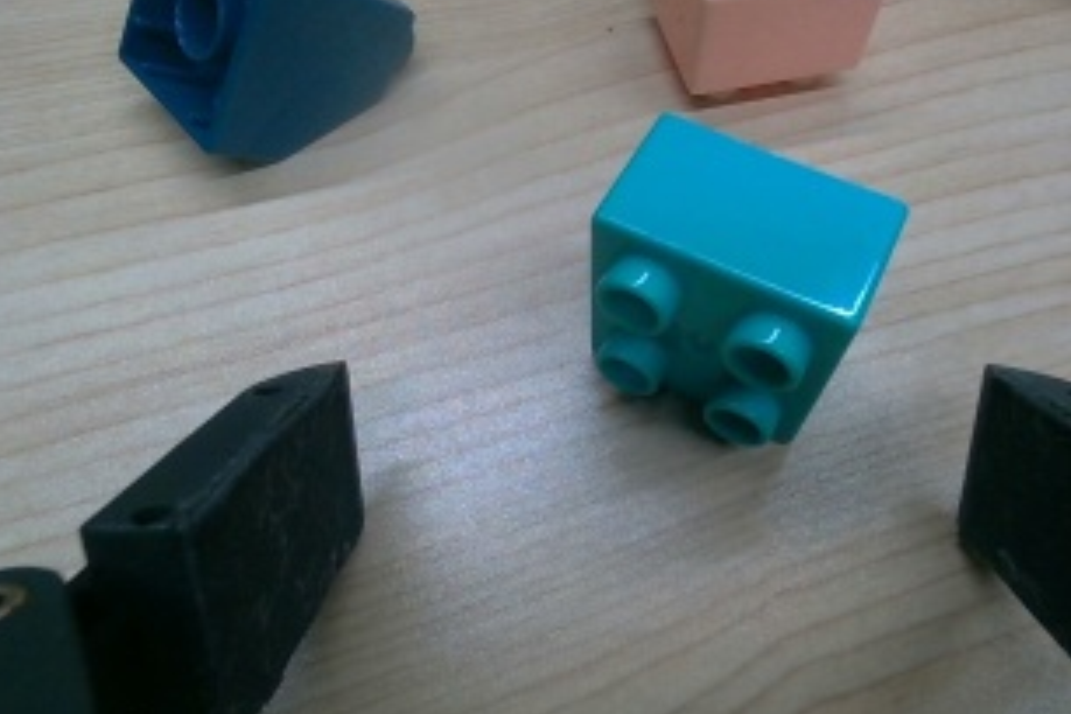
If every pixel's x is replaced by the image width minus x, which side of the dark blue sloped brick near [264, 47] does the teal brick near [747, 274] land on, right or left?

left

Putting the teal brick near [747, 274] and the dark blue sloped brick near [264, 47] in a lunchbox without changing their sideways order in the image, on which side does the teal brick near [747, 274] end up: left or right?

right

